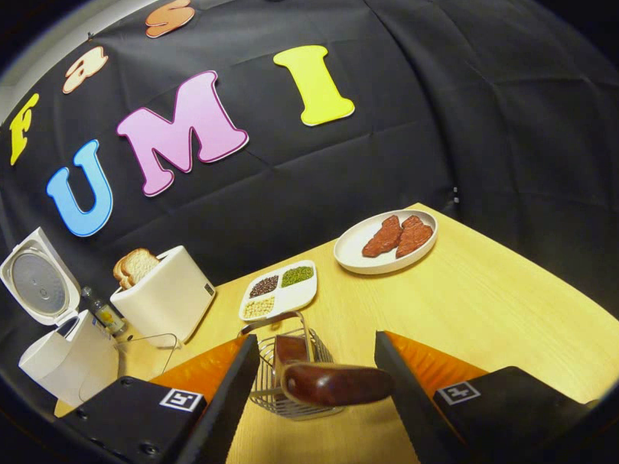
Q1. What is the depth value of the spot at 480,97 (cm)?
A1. 45.5 centimeters.

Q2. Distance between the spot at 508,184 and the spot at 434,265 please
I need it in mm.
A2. 470 millimeters.

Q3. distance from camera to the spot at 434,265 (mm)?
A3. 342 millimeters.

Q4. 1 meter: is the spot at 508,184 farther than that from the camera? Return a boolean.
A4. False

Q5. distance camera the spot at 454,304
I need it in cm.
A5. 25.6 centimeters.

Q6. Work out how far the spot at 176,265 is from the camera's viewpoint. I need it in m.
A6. 0.466 meters.

